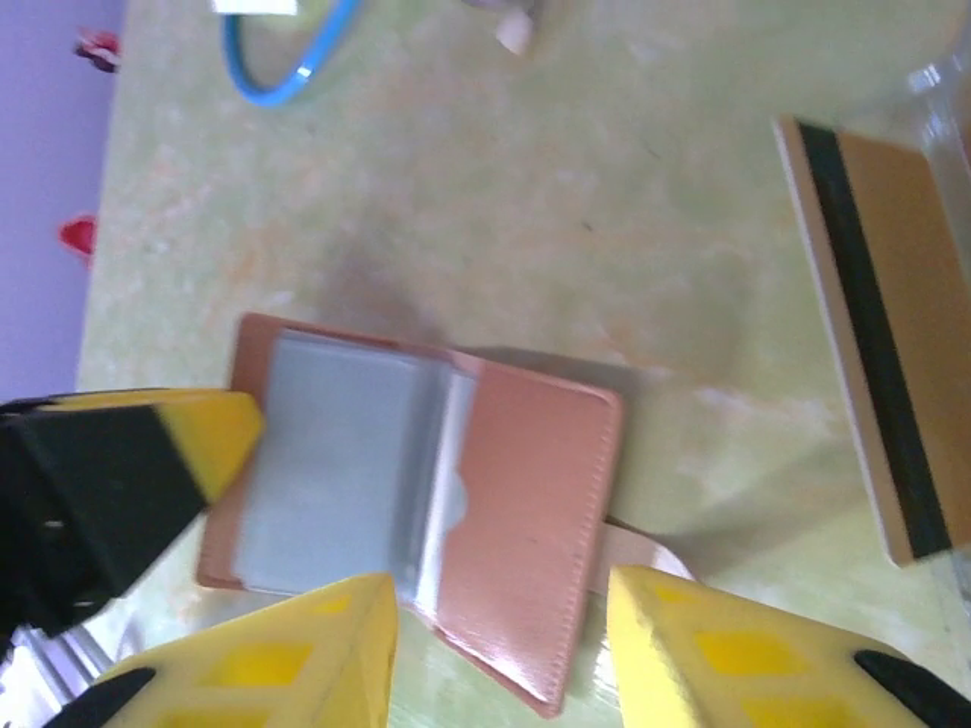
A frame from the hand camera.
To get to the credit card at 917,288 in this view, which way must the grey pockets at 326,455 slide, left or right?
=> Right
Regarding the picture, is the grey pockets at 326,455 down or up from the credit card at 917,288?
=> Down
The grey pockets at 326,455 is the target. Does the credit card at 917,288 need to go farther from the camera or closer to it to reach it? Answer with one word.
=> Farther
